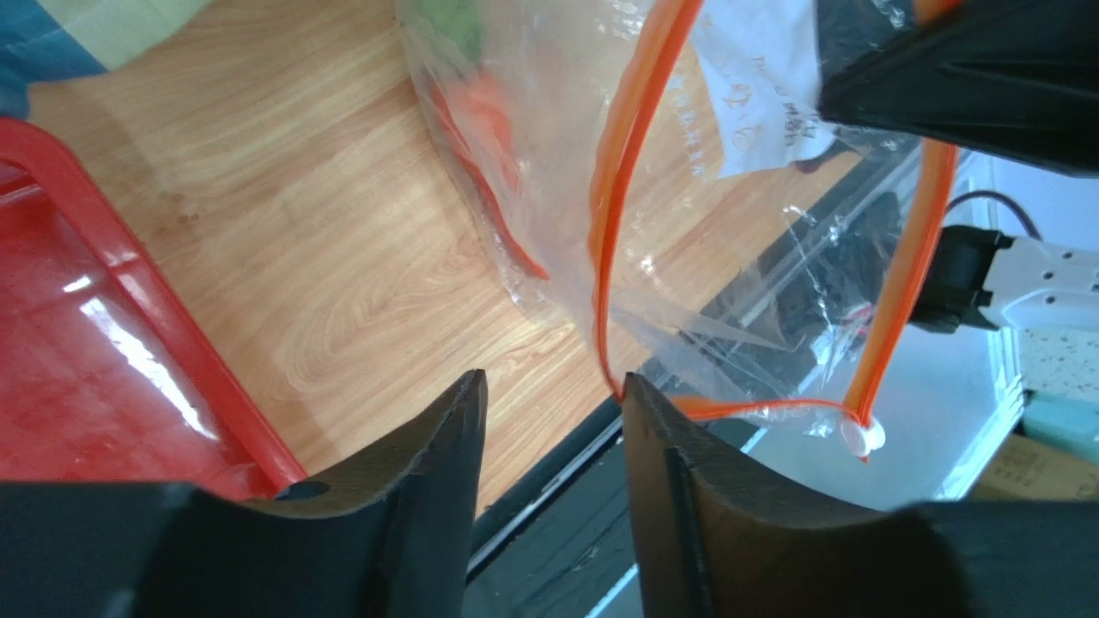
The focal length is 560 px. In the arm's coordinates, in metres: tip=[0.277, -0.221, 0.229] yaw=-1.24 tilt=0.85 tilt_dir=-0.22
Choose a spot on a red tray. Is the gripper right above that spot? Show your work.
Red tray: pixel (127, 408)
Where the gripper would land: (374, 288)
Error right in the image: about -0.126 m
Error up in the image: about -0.054 m
Image right, in the arm's axes = (cos(yaw), sin(yaw)) = (cos(-1.24), sin(-1.24)) = (0.325, -0.946)
Image up, in the arm's axes = (-sin(yaw), cos(yaw)) = (0.946, 0.325)
Move = error right * image right + error up * image up = -0.126 * (0.325, -0.946) + (-0.054) * (0.946, 0.325) = (-0.092, 0.102) m
New position = tip + move = (0.277, -0.221) + (-0.092, 0.102) = (0.185, -0.119) m
Length of the move = sqrt((-0.092)^2 + 0.102^2) = 0.137 m
Lined up (within 0.02 m)? 0.137 >= 0.02, so no
